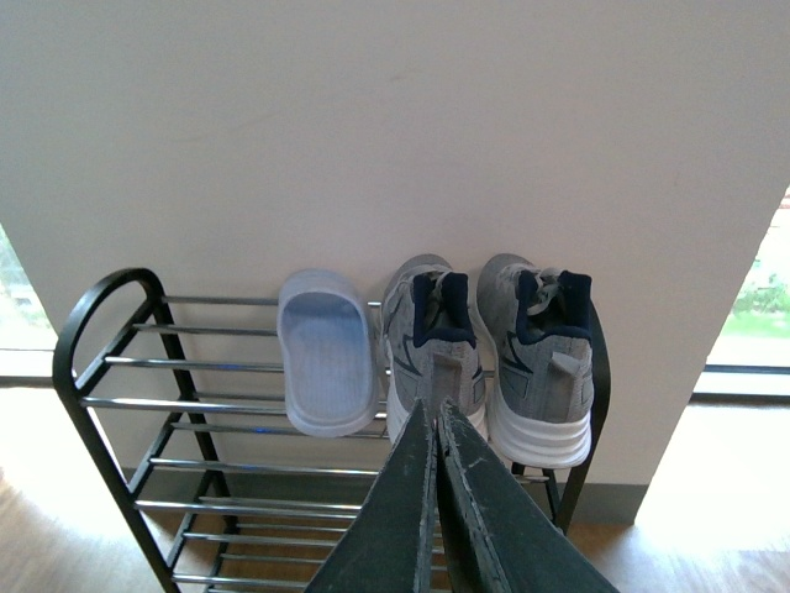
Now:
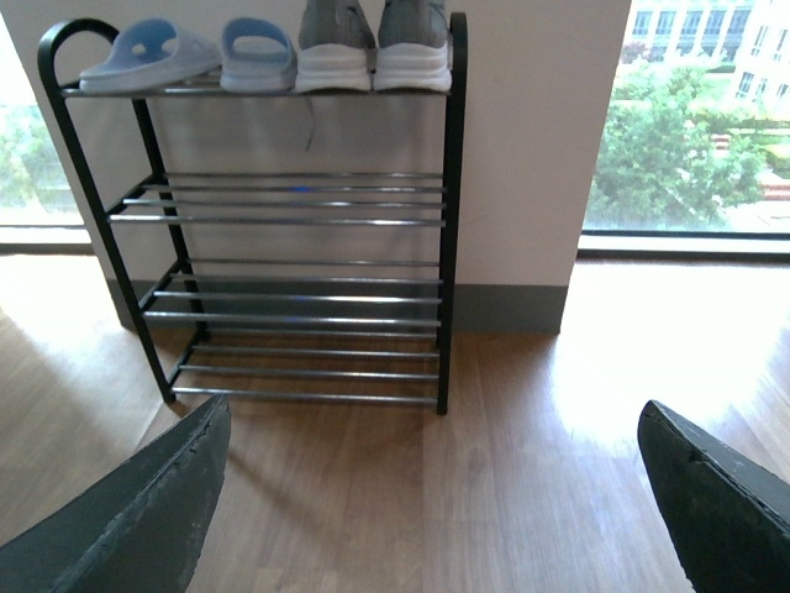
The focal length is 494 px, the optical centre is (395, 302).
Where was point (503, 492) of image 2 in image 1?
hidden
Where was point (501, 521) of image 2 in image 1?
hidden
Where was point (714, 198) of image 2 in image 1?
hidden
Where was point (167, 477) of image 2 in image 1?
on the gripper
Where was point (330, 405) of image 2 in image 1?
hidden
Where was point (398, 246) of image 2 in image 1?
hidden
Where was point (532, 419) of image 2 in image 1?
hidden
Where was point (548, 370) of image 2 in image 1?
hidden
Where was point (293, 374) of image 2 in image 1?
hidden
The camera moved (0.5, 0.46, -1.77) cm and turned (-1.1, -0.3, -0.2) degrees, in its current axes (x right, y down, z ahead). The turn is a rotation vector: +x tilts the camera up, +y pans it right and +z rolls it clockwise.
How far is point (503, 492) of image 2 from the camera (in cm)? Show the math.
In image 1: hidden, so can't triangulate
Depth by eye ≈ 69.0 cm
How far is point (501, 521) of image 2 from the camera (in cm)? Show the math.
In image 1: hidden, so can't triangulate
Depth by eye ≈ 65.3 cm
